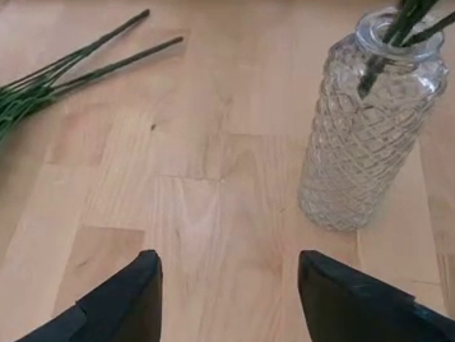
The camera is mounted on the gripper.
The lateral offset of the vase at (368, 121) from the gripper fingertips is 2.8 inches right.
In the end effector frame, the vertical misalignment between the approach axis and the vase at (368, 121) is 1.0 inches up.
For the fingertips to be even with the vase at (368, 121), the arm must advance 3.7 inches.
